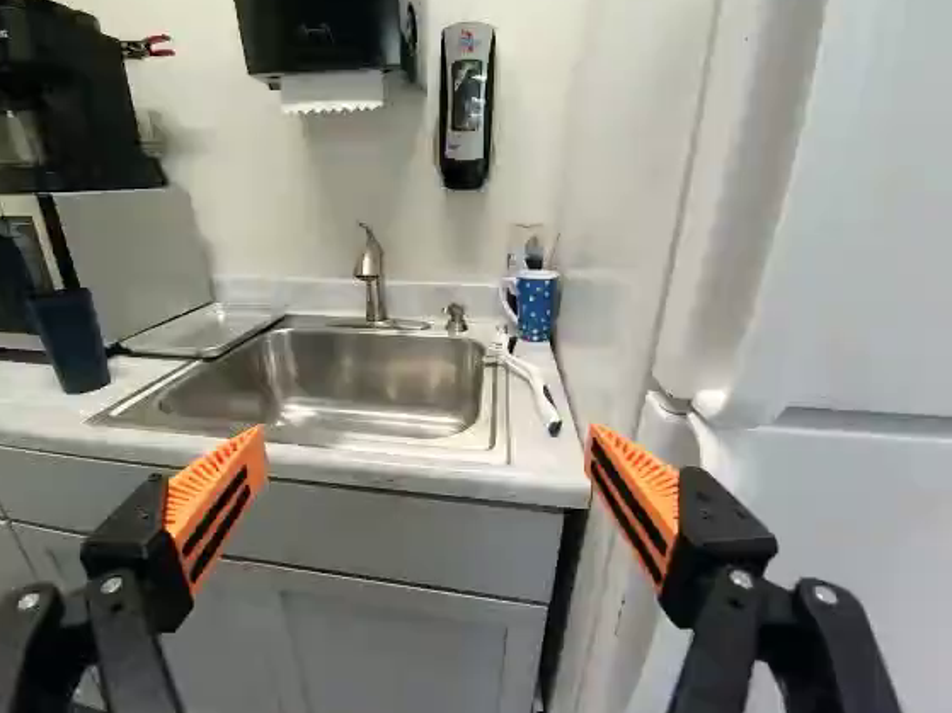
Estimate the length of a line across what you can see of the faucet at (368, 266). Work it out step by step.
Real size ≈ 23.8 cm
Edges: (365, 223), (373, 321)
Size in pixels = √((373 − 365)² + (321 − 223)²) = 98 px
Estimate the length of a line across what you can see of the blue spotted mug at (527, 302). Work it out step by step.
Real size ≈ 14.6 cm
Edges: (524, 339), (530, 269)
Size in pixels = √((530 − 524)² + (339 − 269)²) = 70 px
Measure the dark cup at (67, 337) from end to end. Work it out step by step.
Real size ≈ 16.8 cm
Edges: (57, 292), (81, 391)
Size in pixels = √((81 − 57)² + (391 − 292)²) = 102 px
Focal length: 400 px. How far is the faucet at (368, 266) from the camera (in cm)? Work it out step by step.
Depth = focal length × real size ÷ size in pixels = 400 × 23.8 ÷ 98 = 97.1 cm
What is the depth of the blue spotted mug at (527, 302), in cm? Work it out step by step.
Depth = focal length × real size ÷ size in pixels = 400 × 14.6 ÷ 70 = 83.4 cm
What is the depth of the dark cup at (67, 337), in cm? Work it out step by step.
Depth = focal length × real size ÷ size in pixels = 400 × 16.8 ÷ 102 = 65.9 cm
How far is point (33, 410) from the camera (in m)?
0.625
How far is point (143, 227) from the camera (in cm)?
86.0
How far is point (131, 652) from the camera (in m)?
0.088
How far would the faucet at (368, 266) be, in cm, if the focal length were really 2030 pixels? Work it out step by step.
Depth = focal length × real size ÷ size in pixels = 2030 × 23.8 ÷ 98 = 493.0 cm
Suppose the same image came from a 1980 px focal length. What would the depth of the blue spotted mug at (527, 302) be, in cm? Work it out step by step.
Depth = focal length × real size ÷ size in pixels = 1980 × 14.6 ÷ 70 = 413.0 cm
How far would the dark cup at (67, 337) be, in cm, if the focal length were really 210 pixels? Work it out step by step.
Depth = focal length × real size ÷ size in pixels = 210 × 16.8 ÷ 102 = 34.6 cm
